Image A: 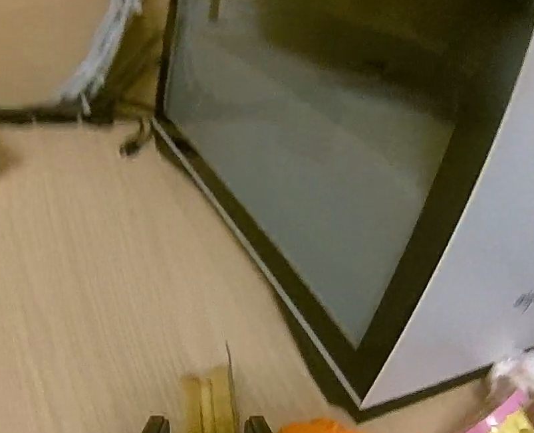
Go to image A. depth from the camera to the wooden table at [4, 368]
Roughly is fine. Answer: 22 cm
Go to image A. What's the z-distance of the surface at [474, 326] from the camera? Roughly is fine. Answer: 26 cm
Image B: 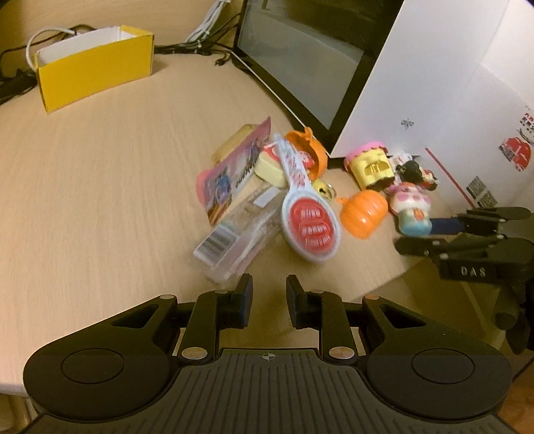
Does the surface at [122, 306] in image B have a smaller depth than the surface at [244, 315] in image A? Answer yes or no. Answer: Yes
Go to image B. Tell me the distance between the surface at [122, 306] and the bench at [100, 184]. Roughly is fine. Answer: 12 cm
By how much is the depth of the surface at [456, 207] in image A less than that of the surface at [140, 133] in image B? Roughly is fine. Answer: 5 cm
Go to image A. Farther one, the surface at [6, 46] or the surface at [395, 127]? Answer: The surface at [6, 46]
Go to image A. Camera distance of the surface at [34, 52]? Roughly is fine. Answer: 48 cm
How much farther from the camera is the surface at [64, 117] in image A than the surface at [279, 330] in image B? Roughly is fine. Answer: 33 cm
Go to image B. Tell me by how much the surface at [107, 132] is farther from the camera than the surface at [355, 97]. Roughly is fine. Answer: 3 cm
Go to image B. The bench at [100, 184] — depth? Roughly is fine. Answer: 19 cm
